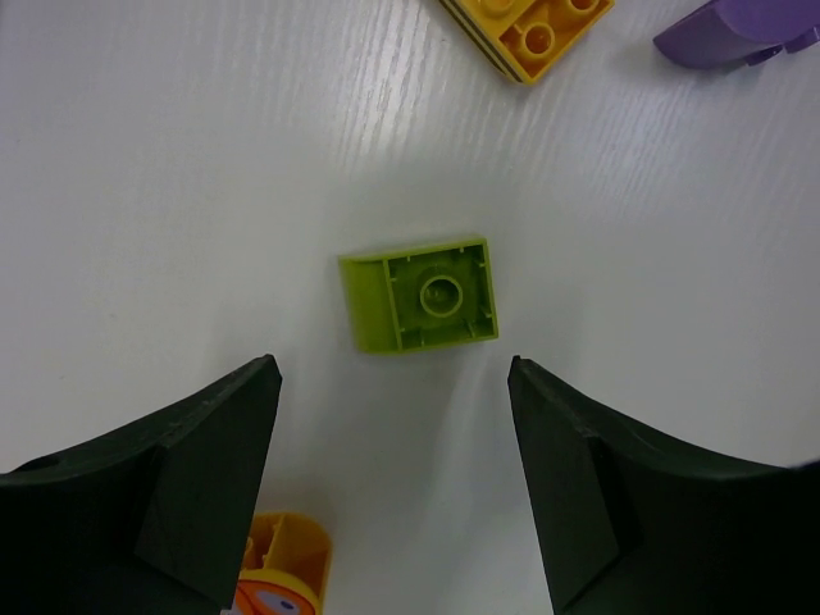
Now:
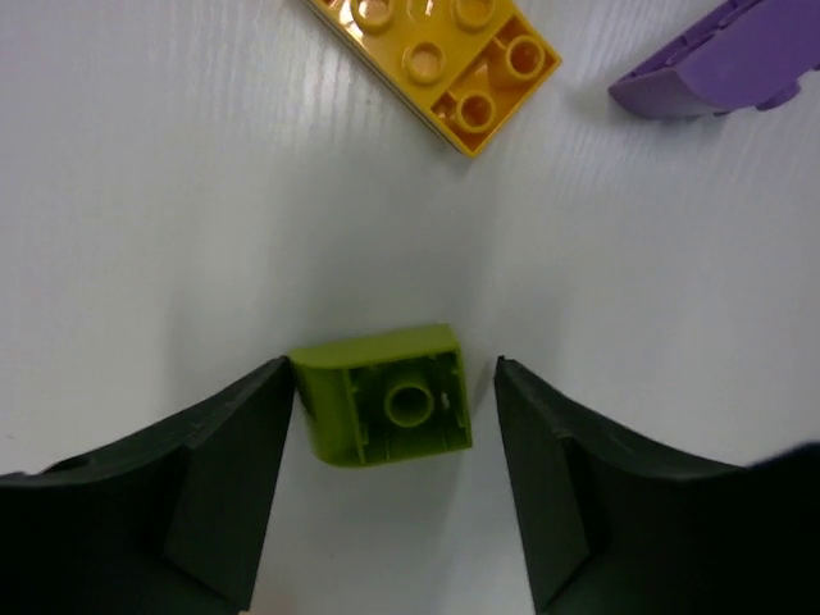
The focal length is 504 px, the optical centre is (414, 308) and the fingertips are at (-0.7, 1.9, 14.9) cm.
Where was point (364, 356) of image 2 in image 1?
[403, 250]
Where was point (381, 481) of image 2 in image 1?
[414, 379]
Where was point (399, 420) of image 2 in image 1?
[432, 311]
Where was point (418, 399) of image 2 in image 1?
[449, 291]
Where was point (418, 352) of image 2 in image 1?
[450, 245]
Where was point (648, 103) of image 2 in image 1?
[689, 49]
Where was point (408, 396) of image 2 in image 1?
[440, 288]
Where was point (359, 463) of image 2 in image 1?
[397, 349]
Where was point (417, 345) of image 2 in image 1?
[449, 241]
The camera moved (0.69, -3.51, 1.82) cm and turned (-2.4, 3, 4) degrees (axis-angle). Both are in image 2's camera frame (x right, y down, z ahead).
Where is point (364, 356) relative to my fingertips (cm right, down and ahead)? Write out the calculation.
Match in image 1: (403, 250)
Lens distortion: small
Corrected for the turn = (403, 250) rotated by (2.4, -3, -4) degrees = (372, 230)
Shift in y = 230 - 356 = -126 px
Pixels from centre = 230 - 308 = -78 px
Depth = (focal length · move down - pixels from centre · move ahead) / shift = (504 · (-3.51) - (-78) · 1.82) / (-126) = (-1769.04 - (-141.96)) / (-126) = -1627.08 / (-126) = 12.9 cm
Right of the camera = (x - centre x) · depth / focal length = (364 - 414) · 12.9 / 504 = -1.3 cm
Down from the camera = (y - centre y) · depth / focal length = (356 - 308) · 12.9 / 504 = 1.2 cm
Offset = (right, down, depth) - fingertips = (-1.3, 1.2, 12.9) - (-0.7, 1.9, 14.9) = (-0.6, -0.7, -2.0) cm
Between the fingers? no
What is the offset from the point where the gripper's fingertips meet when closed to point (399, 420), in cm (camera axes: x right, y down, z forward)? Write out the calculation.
Match in image 1: (432, 311)
Lens distortion: small
Corrected for the turn = (432, 311) rotated by (2.4, -3, -4) degrees = (405, 290)
Shift in y = 290 - 420 = -130 px
Pixels from centre = 290 - 308 = -18 px
Depth = (focal length · move down - pixels from centre · move ahead) / shift = (504 · (-3.51) - (-18) · 1.82) / (-130) = (-1769.04 - (-32.76)) / (-130) = -1736.28 / (-130) = 13.4 cm
Right of the camera = (x - centre x) · depth / focal length = (399 - 414) · 13.4 / 504 = -0.4 cm
Down from the camera = (y - centre y) · depth / focal length = (420 - 308) · 13.4 / 504 = 3.0 cm
Offset = (right, down, depth) - fingertips = (-0.4, 3.0, 13.4) - (-0.7, 1.9, 14.9) = (0.3, 1.1, -1.5) cm
Between the fingers? yes
